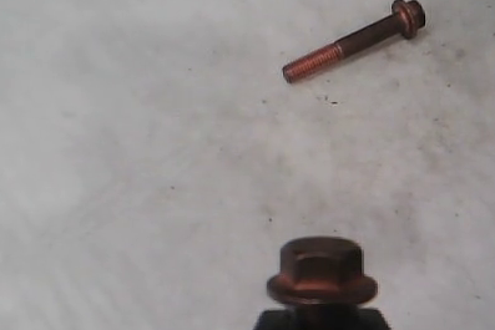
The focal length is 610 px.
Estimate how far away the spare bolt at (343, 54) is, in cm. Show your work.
Physical span ~ 6.7 cm
Endpoints: (298, 81), (421, 9)
Span in pixels = sqrt((421 - 298)**2 + (81 - 9)**2) = 143 px
Depth = focal length * physical span / span in pixels = 610 * 6.7 / 143 = 28.6 cm
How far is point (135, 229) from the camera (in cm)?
25.9
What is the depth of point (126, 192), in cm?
26.3
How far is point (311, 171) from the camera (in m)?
0.275
